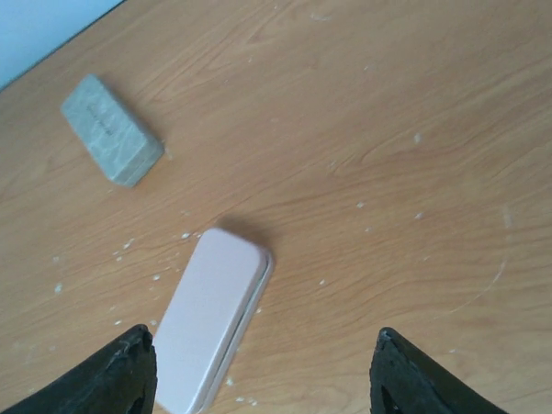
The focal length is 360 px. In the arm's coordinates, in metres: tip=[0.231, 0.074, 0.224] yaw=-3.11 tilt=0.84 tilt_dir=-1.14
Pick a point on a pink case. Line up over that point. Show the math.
Pink case: pixel (214, 302)
Where the gripper would land: (372, 326)
Error right in the image ≈ -0.125 m
Error up in the image ≈ 0.020 m
Image right, in the arm's axes = (cos(yaw), sin(yaw)) = (cos(-3.11), sin(-3.11)) = (-1.000, -0.032)
Image up, in the arm's axes = (-sin(yaw), cos(yaw)) = (0.032, -1.000)
Move = error right × image right + error up × image up = -0.125 × (-1.000, -0.032) + 0.020 × (0.032, -1.000) = (0.126, -0.016) m
Target = tip + move = (0.231, 0.074) + (0.126, -0.016) = (0.357, 0.058) m
Distance to move = √(0.126² + (-0.016)²) = 0.127 m
Already lined up (within 0.02 m)? 0.127 ≥ 0.02, so no
